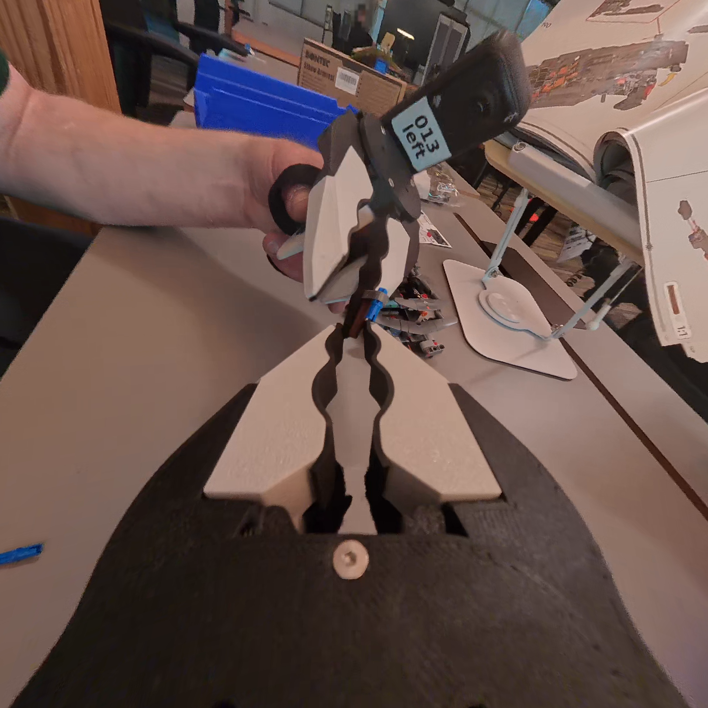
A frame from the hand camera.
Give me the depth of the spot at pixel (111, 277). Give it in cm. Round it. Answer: 27
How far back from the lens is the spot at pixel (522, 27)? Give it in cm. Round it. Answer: 480
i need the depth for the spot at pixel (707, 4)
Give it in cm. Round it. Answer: 29
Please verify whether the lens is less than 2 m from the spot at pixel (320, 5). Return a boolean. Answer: False
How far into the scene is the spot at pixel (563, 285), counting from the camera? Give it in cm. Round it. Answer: 61
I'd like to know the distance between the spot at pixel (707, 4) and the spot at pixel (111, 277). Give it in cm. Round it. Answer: 63
